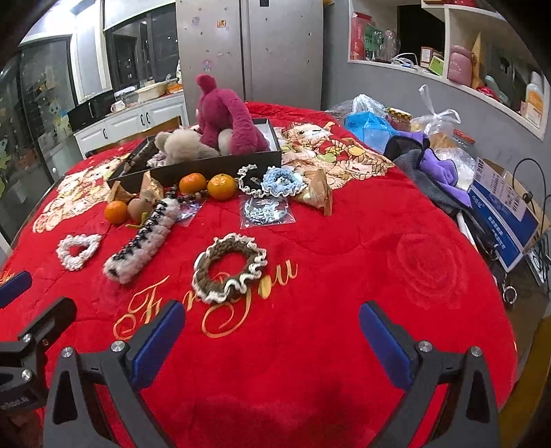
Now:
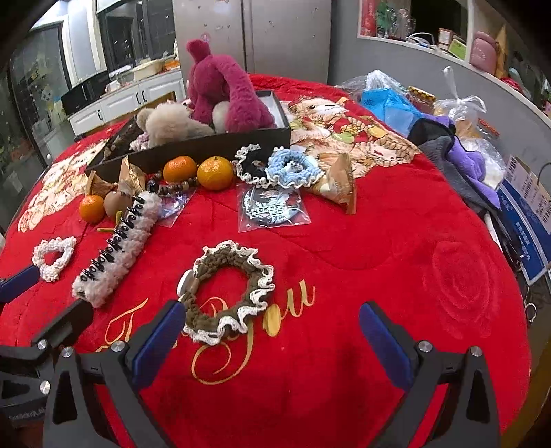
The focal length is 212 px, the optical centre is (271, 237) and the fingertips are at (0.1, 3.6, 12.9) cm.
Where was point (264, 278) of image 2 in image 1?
[259, 256]
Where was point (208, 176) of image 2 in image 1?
[217, 189]
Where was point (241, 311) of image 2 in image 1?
[242, 276]
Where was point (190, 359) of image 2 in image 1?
[201, 317]
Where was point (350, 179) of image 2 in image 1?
[325, 188]
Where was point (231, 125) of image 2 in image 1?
[234, 149]
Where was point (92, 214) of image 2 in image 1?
[117, 216]
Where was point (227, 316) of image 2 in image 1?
[231, 279]
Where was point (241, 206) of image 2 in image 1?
[242, 211]
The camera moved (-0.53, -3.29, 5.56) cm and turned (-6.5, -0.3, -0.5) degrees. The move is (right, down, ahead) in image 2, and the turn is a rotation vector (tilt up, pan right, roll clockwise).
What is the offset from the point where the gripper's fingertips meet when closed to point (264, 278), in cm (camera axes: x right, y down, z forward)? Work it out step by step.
Same point in image 1: (259, 256)
Lens distortion: small
With the camera's turn undone = (259, 256) rotated by (6.5, 0.3, 0.5) degrees = (260, 232)
Shift in y = 232 - 278 = -46 px
Pixels from centre = 232 - 237 = -5 px
Depth = (focal length * move down - pixels from centre * move ahead) / shift = (212 * (-3.29) - (-5) * 5.56) / (-46) = (-697.48 - (-27.8)) / (-46) = -669.68 / (-46) = 14.6 cm
Right of the camera = (x - centre x) * depth / focal length = (264 - 271) * 14.6 / 212 = -0.5 cm
Down from the camera = (y - centre y) * depth / focal length = (278 - 237) * 14.6 / 212 = 2.8 cm
From the fingertips = (right, down, depth) - fingertips = (-0.5, 2.8, 14.6) - (0.1, 3.6, 12.9) = (-0.6, -0.8, 1.7) cm
Between the fingers? no
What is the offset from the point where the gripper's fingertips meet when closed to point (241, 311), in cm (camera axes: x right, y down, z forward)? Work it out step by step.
Same point in image 1: (242, 276)
Lens distortion: small
With the camera's turn undone = (242, 276) rotated by (6.5, 0.3, 0.5) degrees = (243, 251)
Shift in y = 251 - 311 = -60 px
Pixels from centre = 251 - 237 = 14 px
Depth = (focal length * move down - pixels from centre * move ahead) / shift = (212 * (-3.29) - 14 * 5.56) / (-60) = (-697.48 - 77.84) / (-60) = -775.32 / (-60) = 12.9 cm
Right of the camera ~ -1.9 cm
Down from the camera ~ 4.7 cm
From the fingertips = (right, down, depth) - fingertips = (-1.9, 4.7, 12.9) - (0.1, 3.6, 12.9) = (-2.0, 1.1, 0.0) cm
Between the fingers? maybe
